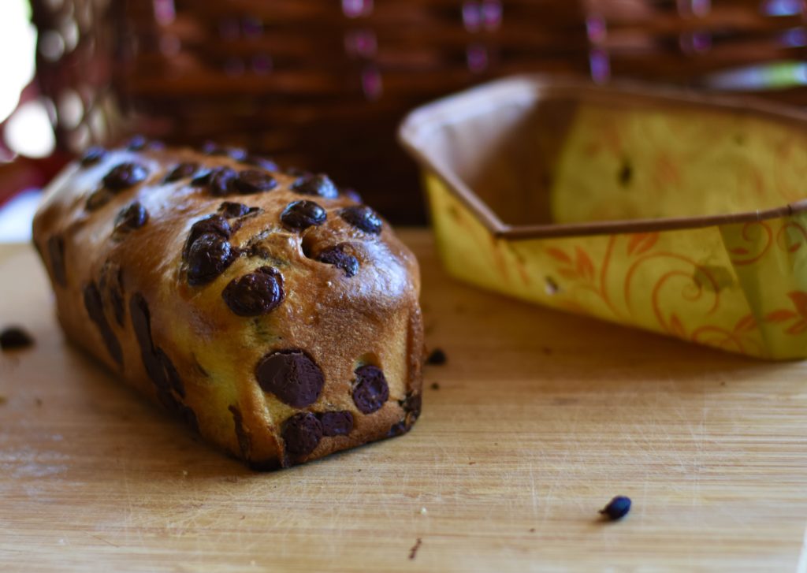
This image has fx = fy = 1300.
Grasp planning: width of the baked bread loaf at <237, 296>? Answer in m.
0.070 m
What does the melted chocolate chunk at <102, 321> measure lengthwise? Answer in m.
0.024 m
Work out whether the melted chocolate chunk at <102, 321> or the baked bread loaf at <237, 296> is the more distant one.
the melted chocolate chunk
